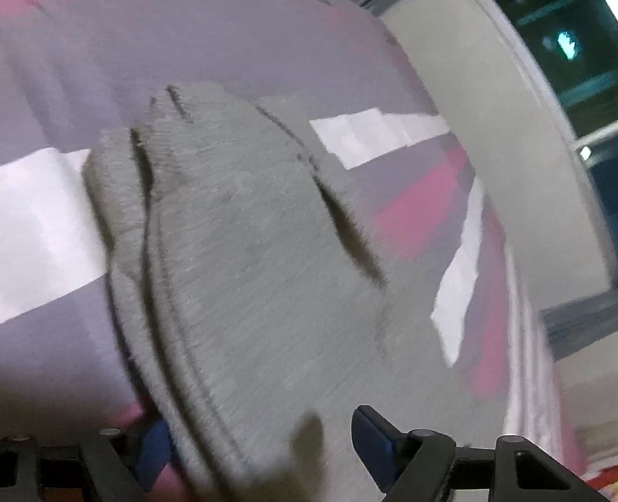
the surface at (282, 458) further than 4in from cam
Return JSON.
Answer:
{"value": true}
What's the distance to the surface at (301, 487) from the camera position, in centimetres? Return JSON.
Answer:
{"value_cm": 13.7}
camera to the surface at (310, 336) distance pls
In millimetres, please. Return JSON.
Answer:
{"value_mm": 176}
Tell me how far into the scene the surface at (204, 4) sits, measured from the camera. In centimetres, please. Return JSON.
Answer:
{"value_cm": 26.3}
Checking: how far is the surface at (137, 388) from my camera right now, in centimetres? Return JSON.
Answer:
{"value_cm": 12.6}
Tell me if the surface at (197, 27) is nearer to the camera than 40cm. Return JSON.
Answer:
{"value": true}
